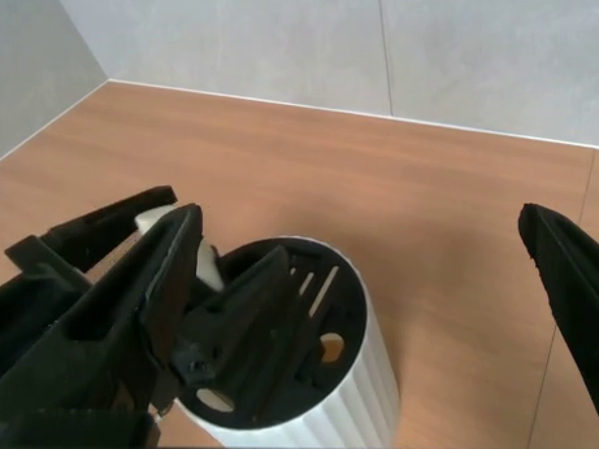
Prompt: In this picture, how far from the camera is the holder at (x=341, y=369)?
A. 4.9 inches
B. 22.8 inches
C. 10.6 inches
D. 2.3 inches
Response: C.

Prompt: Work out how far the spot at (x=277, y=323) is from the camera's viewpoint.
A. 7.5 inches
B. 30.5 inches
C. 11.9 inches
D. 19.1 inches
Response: C.

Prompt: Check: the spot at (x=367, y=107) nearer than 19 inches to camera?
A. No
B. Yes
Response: A.

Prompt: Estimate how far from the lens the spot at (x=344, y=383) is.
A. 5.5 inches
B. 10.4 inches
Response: B.

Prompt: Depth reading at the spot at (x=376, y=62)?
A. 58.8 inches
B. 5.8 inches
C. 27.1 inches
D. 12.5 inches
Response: C.

